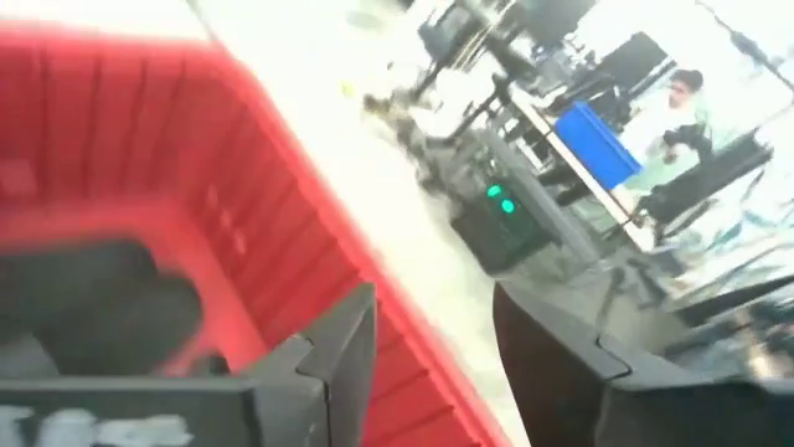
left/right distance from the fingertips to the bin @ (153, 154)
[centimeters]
My estimate is 25.9 cm left.
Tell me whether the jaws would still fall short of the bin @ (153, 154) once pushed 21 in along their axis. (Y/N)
N
